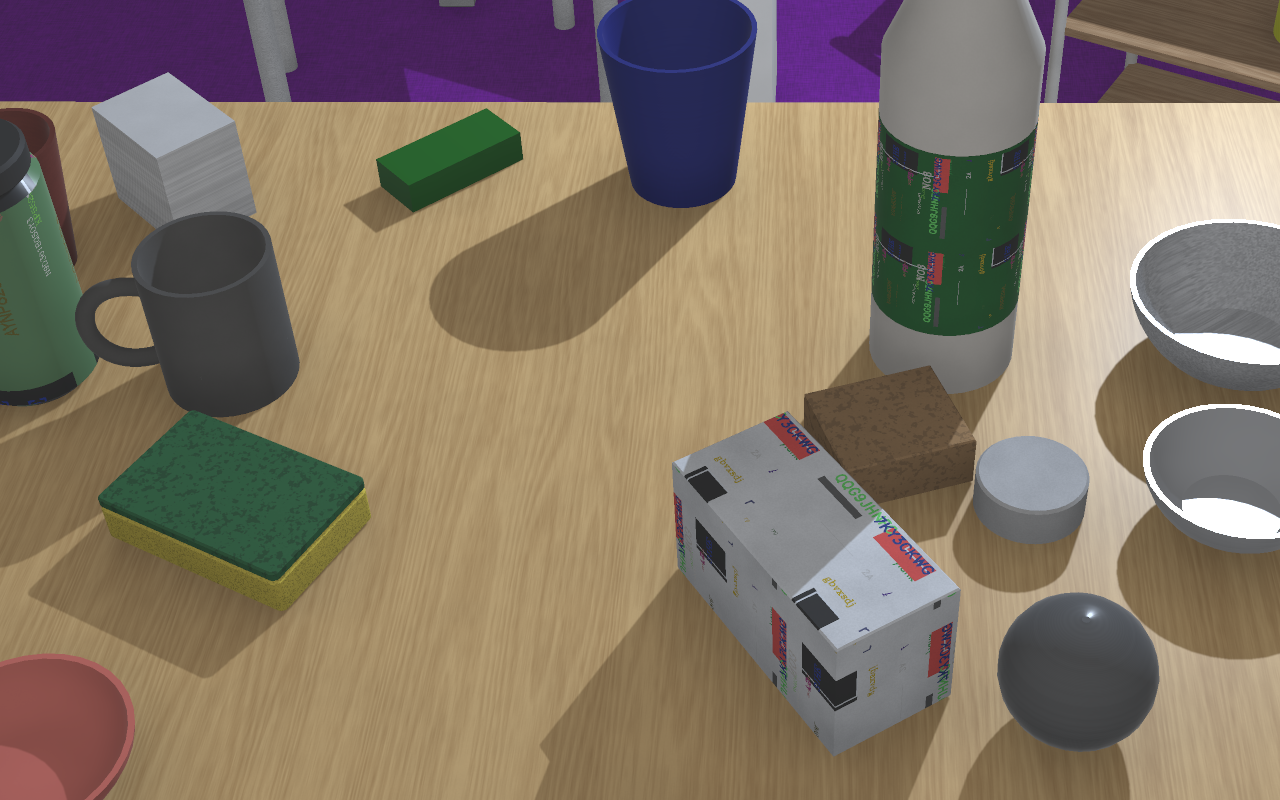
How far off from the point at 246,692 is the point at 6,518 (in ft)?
0.60

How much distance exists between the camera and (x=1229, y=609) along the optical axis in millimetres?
843

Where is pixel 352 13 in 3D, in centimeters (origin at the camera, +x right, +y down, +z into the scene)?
(-40.2, -54.0, 257.4)

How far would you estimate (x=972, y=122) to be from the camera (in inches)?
33.30

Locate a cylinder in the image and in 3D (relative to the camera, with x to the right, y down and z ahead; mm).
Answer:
(1030, 489), at (185, 42, 874)

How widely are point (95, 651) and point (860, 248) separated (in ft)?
1.55

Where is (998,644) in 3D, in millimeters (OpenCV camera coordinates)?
(163, 111, 835)

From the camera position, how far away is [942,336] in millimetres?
933

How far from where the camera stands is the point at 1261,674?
2.673ft

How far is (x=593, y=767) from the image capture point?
31.36 inches

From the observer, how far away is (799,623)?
2.525ft

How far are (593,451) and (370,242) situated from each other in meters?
0.23

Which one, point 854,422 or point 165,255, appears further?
point 165,255

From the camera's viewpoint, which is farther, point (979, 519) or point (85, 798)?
point (979, 519)

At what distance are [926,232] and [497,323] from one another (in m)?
0.26

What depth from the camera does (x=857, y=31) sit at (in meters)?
2.47

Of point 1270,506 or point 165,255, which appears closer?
point 1270,506

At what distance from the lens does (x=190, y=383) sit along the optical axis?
0.96m

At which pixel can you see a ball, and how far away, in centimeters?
(1078, 672), 74.7 centimeters
